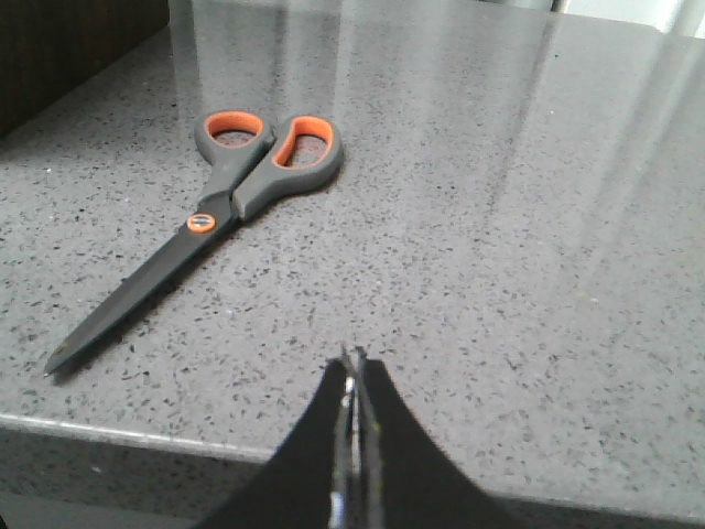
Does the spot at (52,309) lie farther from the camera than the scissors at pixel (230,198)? No.
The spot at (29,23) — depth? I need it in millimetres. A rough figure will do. Seen from the camera, the spot at (29,23) lies at a depth of 295 millimeters.
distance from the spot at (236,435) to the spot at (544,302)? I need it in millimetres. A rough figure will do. The vector from the spot at (236,435) to the spot at (544,302) has a length of 132 millimeters.
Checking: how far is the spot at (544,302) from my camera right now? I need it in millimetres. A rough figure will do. The distance between the lens and the spot at (544,302) is 221 millimeters.
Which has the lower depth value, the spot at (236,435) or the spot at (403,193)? Weighing the spot at (236,435) against the spot at (403,193) for camera distance, the nearer is the spot at (236,435).
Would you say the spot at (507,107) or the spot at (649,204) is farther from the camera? Measured from the camera, the farther of the spot at (507,107) and the spot at (649,204) is the spot at (507,107).
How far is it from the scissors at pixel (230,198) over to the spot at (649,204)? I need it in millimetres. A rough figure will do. Measured in 3D, the distance from the scissors at pixel (230,198) to the spot at (649,204) is 224 millimeters.
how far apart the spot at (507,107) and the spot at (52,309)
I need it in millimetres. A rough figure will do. The straight-line distance between the spot at (507,107) and the spot at (52,309) is 326 millimeters.
